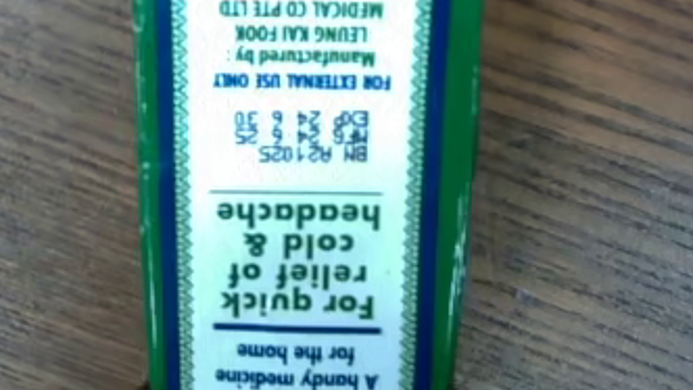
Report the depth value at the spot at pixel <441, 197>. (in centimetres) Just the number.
6.3
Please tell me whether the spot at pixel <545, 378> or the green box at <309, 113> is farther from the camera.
spot at pixel <545, 378>
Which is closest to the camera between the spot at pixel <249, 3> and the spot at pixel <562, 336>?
spot at pixel <249, 3>
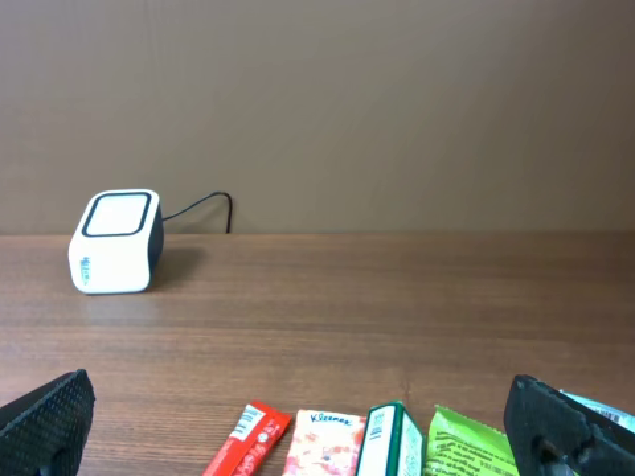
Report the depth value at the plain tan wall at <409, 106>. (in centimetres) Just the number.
57.2
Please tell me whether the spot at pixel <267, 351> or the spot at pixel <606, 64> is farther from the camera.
spot at pixel <606, 64>
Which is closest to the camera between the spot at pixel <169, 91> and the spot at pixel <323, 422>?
spot at pixel <323, 422>
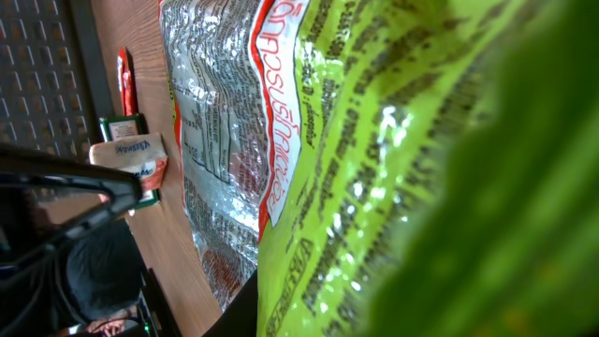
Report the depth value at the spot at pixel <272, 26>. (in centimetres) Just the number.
6.4
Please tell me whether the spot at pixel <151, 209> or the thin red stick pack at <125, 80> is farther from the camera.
spot at pixel <151, 209>
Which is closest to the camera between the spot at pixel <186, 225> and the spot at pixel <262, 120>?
spot at pixel <262, 120>
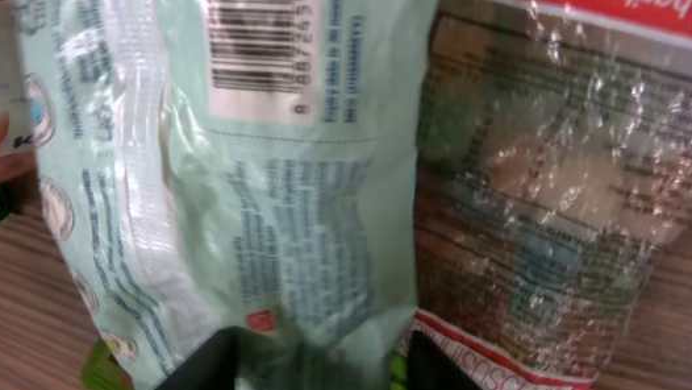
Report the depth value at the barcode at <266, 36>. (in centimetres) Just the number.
5.9
